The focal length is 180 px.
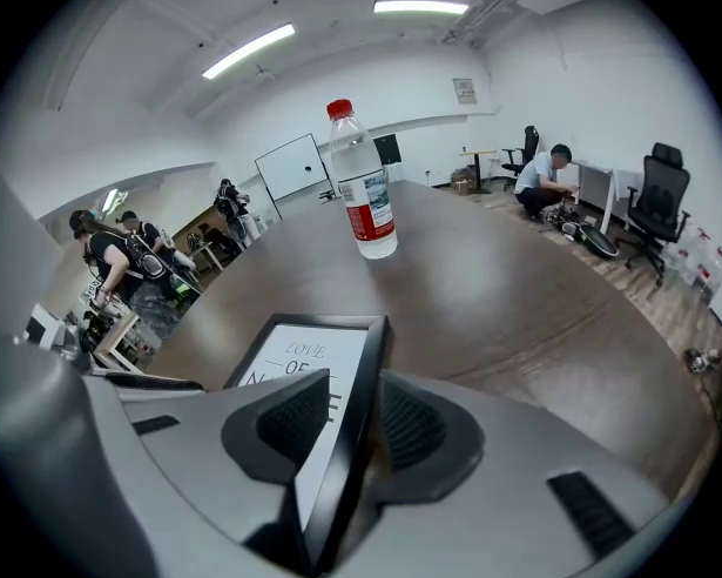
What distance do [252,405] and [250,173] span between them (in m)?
4.244

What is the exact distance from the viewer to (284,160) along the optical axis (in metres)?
2.740

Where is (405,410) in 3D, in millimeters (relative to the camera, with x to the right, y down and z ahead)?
(23, 62, 79)

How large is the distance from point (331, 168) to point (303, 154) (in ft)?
1.969

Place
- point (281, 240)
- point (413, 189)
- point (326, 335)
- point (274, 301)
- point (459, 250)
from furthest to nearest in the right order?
point (413, 189), point (281, 240), point (274, 301), point (459, 250), point (326, 335)

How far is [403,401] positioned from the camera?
8.2 centimetres

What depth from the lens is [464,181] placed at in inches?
113.95

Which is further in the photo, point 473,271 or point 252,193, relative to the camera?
point 252,193

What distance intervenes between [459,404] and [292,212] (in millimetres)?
4053

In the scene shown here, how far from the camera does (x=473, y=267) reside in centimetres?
20.2

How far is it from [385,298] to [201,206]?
4.973 metres

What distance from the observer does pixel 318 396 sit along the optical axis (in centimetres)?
8.8

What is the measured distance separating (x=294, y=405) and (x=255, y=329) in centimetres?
20.0

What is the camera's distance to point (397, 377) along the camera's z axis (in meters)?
0.095

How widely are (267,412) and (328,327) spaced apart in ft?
0.430

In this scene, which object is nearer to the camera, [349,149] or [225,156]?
[349,149]

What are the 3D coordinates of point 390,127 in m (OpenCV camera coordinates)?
(0.569, -3.011, 2.588)

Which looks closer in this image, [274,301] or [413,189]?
[274,301]

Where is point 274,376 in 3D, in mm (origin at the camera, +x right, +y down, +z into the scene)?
(-83, 84, 150)

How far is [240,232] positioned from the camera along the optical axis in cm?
266.9

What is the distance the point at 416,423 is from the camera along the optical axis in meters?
0.071

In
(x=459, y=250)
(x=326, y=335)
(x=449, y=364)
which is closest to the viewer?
(x=449, y=364)

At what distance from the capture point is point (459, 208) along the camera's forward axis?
358 mm
